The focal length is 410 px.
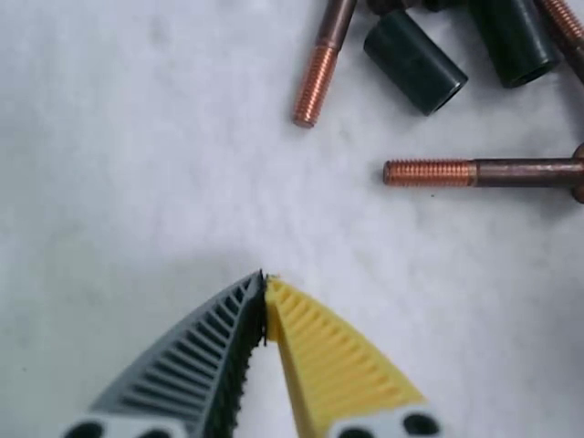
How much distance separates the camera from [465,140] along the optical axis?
0.462ft

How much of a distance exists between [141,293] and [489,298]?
0.11 meters

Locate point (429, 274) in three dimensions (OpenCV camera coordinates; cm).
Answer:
(4.7, 2.0, 13.7)

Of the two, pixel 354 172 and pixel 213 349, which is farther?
pixel 354 172

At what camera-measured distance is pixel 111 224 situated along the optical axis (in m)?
0.14

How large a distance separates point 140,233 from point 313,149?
2.55 inches

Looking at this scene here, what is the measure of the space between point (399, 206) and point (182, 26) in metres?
0.10

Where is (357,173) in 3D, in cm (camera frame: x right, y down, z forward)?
(2.4, -1.4, 14.0)

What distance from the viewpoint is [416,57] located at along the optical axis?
129 millimetres

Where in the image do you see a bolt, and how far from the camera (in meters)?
(484, 171), 0.130 meters

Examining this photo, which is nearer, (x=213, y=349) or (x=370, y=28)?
(x=213, y=349)

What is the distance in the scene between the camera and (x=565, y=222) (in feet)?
0.45

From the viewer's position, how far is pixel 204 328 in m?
0.10

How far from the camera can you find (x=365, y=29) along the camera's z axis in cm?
14.5

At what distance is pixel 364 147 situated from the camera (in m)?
0.14

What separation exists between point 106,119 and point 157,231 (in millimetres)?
43

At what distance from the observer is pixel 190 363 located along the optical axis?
0.293 ft

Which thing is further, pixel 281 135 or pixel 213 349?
pixel 281 135

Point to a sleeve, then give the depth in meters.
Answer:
[415, 61], 0.129 meters
